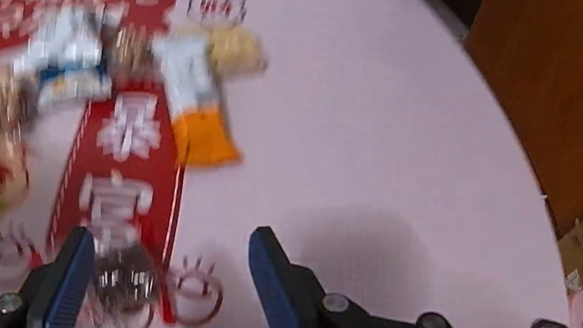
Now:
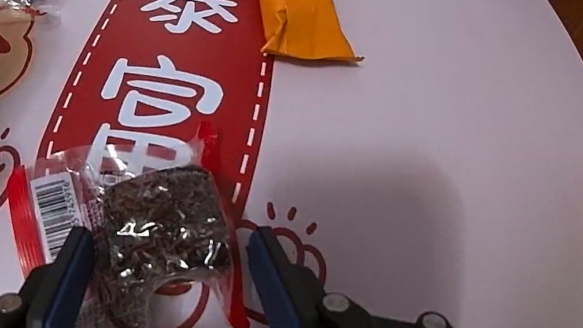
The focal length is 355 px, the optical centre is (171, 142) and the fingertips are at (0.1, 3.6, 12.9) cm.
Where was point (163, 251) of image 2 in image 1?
[123, 288]
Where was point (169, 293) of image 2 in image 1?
[131, 312]
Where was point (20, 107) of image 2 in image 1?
[28, 214]
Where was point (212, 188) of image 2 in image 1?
[147, 257]
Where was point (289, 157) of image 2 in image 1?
[195, 229]
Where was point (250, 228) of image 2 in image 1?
[172, 274]
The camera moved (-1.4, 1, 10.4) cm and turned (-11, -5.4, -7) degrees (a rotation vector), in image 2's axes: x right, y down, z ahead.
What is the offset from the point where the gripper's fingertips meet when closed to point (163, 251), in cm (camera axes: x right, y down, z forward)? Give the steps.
Same point in image 1: (123, 288)
Lens distortion: too large to triangulate
Depth by eye ~ 10.3 cm
Right of the camera = (x - centre x) * depth / focal length = (163 - 171) * 10.3 / 355 = -0.2 cm
Down from the camera = (y - centre y) * depth / focal length = (251 - 142) * 10.3 / 355 = 3.2 cm
From the fingertips = (right, down, depth) - fingertips = (-0.2, 3.2, 10.3) - (0.1, 3.6, 12.9) = (-0.3, -0.4, -2.6) cm
Between the fingers? maybe
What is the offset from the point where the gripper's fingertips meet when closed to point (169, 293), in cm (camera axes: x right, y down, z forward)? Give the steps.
Same point in image 1: (131, 312)
Lens distortion: too large to triangulate
Depth by eye ~ 11.7 cm
Right of the camera ~ -0.1 cm
Down from the camera ~ 5.3 cm
From the fingertips = (right, down, depth) - fingertips = (-0.1, 5.3, 11.7) - (0.1, 3.6, 12.9) = (-0.2, 1.7, -1.2) cm
Between the fingers? maybe
